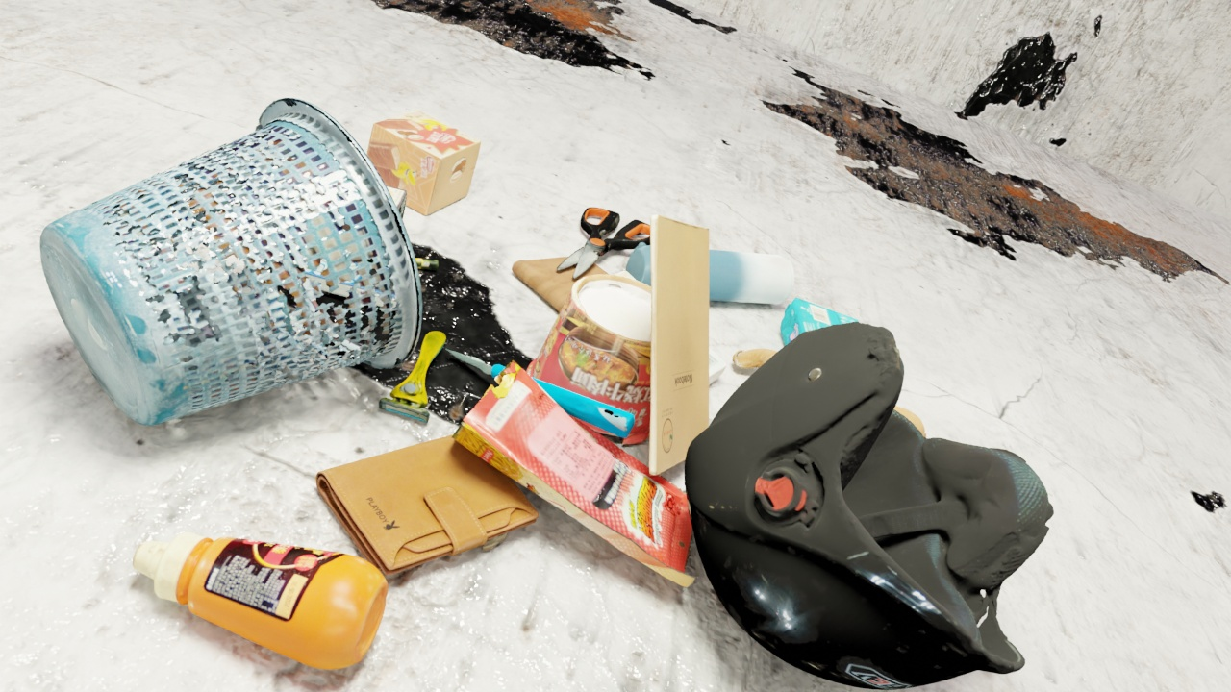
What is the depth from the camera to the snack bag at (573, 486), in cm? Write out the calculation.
Edges: (472, 409), (693, 579)
Real size across the view: about 22.0 cm
Size in the image = sqrt((693 - 472)^2 + (579 - 409)^2) = 279 px
Focal length: about 880 px
Distance = focal length * real size / size in the image = 880 * 22.0 / 279 = 69.4 cm
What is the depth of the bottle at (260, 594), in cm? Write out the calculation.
Edges: (133, 565), (385, 603)
Real size across the view: about 15.3 cm
Size in the image = sqrt((385 - 133)^2 + (603 - 565)^2) = 255 px
Distance = focal length * real size / size in the image = 880 * 15.3 / 255 = 52.8 cm
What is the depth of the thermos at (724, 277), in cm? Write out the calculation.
Edges: (625, 267), (794, 282)
Real size across the view: about 20.5 cm
Size in the image = sqrt((794 - 625)^2 + (282 - 267)^2) = 170 px
Distance = focal length * real size / size in the image = 880 * 20.5 / 170 = 106.1 cm
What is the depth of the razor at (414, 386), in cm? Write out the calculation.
Edges: (433, 330), (413, 421)
Real size across the view: about 8.2 cm
Size in the image = sqrt((433 - 413)^2 + (421 - 330)^2) = 93 px
Distance = focal length * real size / size in the image = 880 * 8.2 / 93 = 77.6 cm
